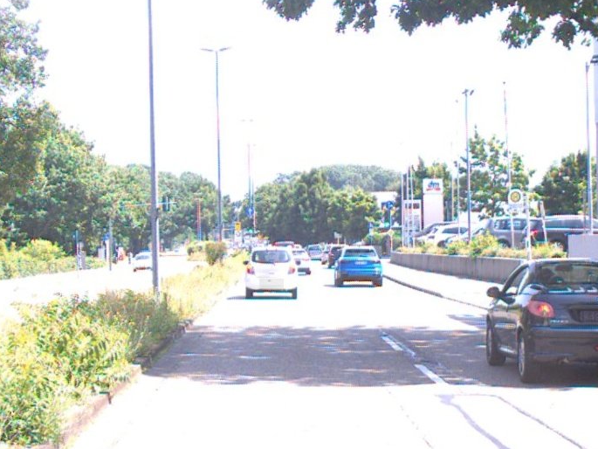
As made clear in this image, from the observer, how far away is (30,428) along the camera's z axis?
993 cm

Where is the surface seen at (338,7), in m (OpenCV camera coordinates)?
(0.63, -3.29, 22.48)

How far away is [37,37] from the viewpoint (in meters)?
59.9

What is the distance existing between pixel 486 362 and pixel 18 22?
4297 centimetres

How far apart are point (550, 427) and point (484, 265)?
45.4 m

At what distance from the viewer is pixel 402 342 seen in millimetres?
22678

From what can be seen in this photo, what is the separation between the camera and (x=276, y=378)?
16.4 meters

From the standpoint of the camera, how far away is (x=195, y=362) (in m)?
18.6

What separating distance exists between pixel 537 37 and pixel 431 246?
2031 inches

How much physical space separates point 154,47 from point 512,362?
15411 millimetres

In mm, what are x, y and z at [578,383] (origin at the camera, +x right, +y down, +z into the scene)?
(3143, 1704, 15824)

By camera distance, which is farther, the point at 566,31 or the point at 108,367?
the point at 566,31

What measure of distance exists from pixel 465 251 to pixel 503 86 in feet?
40.7

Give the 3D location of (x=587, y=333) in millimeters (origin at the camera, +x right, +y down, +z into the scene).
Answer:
(3083, 1105, 15021)

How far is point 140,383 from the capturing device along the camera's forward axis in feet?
51.7

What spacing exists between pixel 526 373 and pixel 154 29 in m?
16.1

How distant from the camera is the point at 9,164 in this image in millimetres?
59055

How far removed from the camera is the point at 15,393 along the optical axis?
10.1 metres

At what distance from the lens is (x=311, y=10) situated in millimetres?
21840
